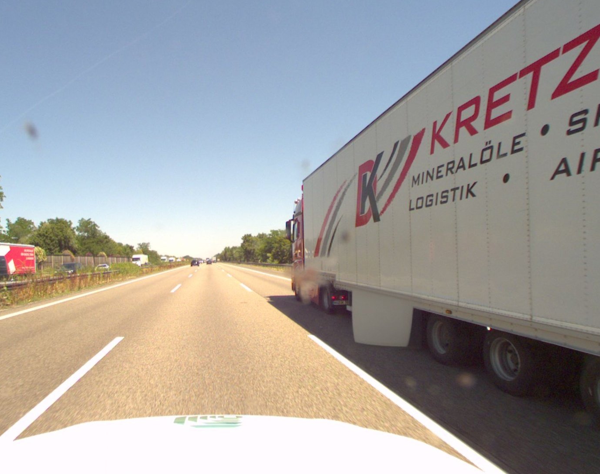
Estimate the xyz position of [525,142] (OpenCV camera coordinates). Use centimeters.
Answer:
(206, -87, 470)

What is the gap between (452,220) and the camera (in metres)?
5.96

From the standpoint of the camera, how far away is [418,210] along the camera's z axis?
6.78m

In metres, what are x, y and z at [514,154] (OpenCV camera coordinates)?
(2.05, -0.80, 4.88)

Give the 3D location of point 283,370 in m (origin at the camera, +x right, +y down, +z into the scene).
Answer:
(-0.25, 1.73, 5.56)

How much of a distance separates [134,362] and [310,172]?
8.61m

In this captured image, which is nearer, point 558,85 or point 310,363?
point 558,85

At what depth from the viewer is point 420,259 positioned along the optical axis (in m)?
6.74

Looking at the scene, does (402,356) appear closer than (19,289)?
Yes

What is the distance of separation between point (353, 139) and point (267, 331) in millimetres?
4308

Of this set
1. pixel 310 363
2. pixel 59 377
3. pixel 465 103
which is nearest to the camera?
pixel 59 377

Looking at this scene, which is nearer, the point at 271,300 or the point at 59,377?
the point at 59,377

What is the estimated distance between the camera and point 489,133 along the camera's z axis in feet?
17.2

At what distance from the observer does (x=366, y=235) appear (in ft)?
28.7

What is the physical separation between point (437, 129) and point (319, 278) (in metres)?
7.46

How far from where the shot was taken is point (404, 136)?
23.6 feet

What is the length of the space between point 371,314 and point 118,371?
513 centimetres

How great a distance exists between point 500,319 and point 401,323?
244 centimetres

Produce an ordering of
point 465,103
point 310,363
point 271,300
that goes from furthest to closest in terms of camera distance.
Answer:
point 271,300, point 310,363, point 465,103

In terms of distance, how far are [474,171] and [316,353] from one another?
3.22 m

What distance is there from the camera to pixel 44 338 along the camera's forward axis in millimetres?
7034

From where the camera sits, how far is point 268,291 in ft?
61.0

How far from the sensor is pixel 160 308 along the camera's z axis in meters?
12.0
